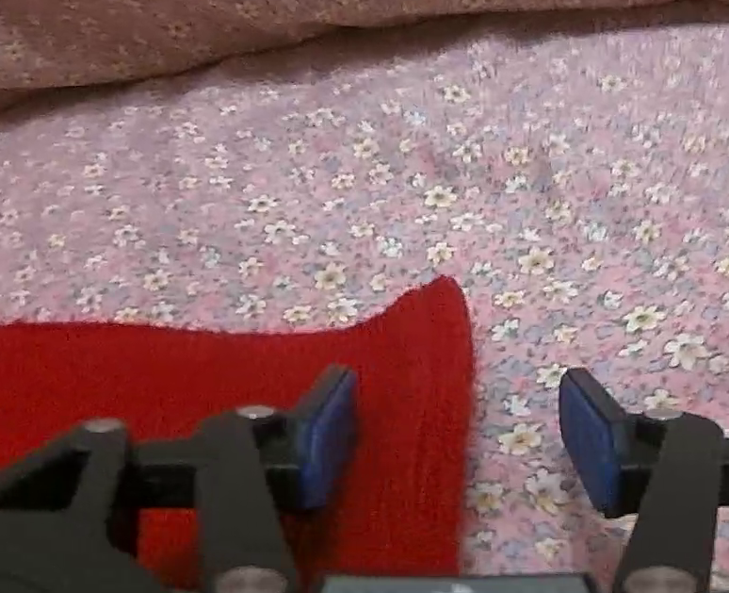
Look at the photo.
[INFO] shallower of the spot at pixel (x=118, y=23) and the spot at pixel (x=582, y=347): spot at pixel (x=582, y=347)
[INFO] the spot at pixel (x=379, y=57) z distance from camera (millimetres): 345
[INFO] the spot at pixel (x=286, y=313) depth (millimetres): 237
